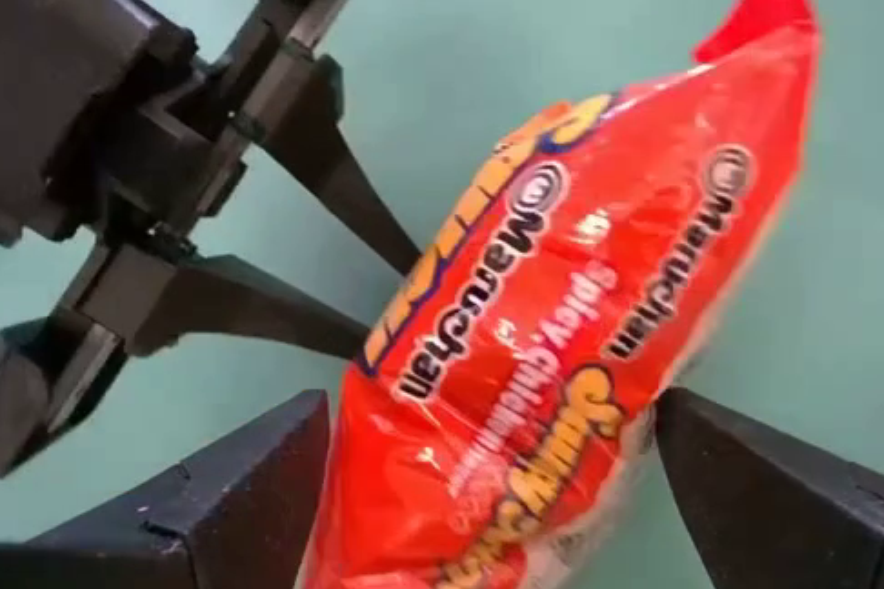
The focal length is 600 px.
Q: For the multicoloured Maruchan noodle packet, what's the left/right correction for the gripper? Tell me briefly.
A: It's 0.3 centimeters right.
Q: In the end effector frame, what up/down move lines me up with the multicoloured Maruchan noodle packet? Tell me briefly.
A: Go 1.9 centimeters up.
